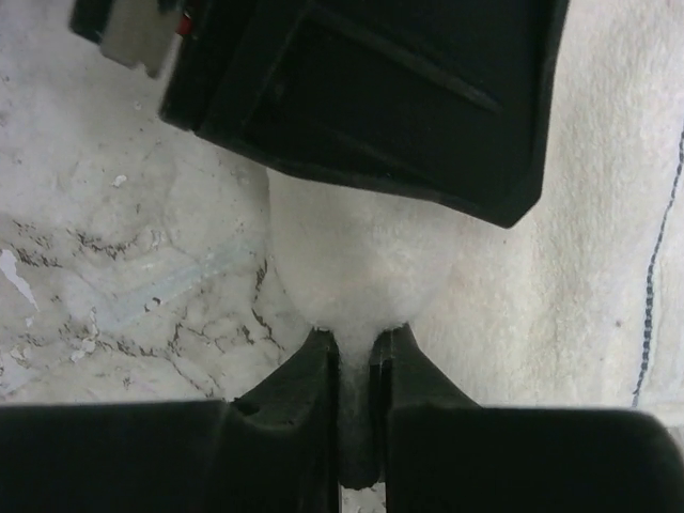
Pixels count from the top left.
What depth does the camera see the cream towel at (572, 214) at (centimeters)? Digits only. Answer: 15.2
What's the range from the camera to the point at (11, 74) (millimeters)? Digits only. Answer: 149
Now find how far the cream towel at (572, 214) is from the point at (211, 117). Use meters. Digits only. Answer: 0.131
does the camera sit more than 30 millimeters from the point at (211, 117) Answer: Yes.
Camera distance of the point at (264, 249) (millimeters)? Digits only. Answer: 156
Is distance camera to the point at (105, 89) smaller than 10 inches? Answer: Yes.
